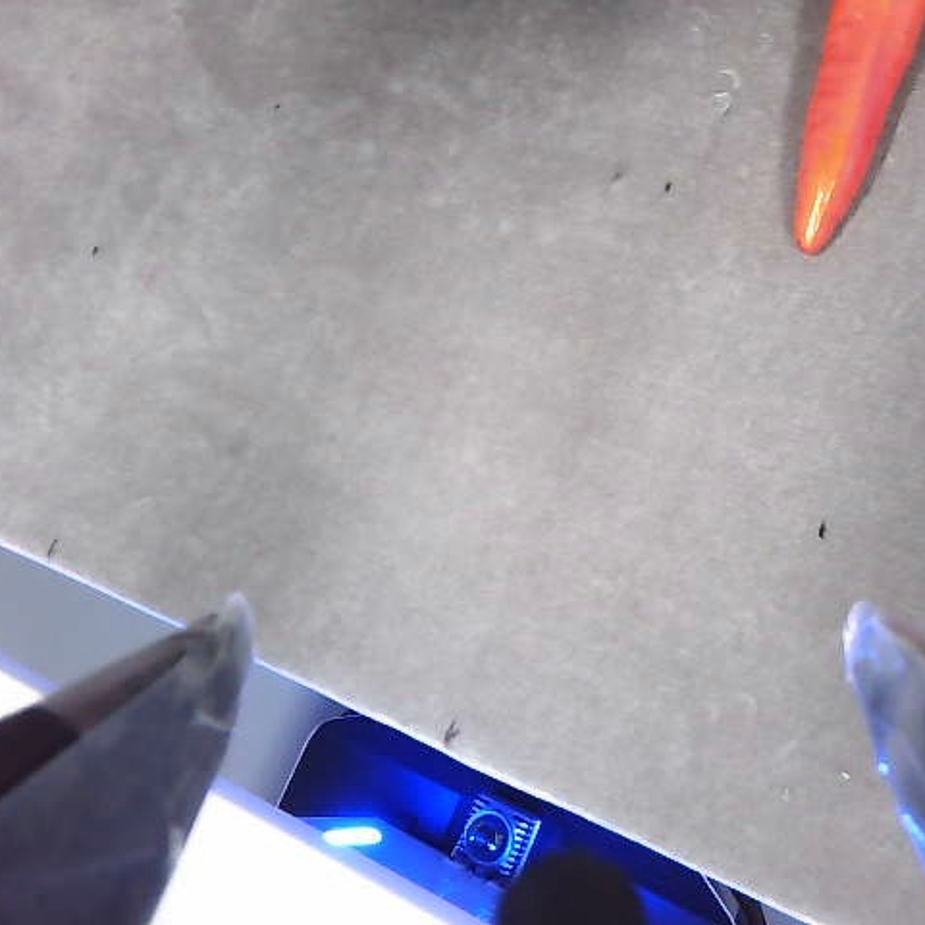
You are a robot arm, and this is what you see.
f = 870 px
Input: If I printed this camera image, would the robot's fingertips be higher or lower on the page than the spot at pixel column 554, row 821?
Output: higher
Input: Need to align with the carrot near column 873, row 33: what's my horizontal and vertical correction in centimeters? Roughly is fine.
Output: right 12, up 10
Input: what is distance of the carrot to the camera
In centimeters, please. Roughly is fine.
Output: 34
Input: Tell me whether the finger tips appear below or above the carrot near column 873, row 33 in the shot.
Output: below
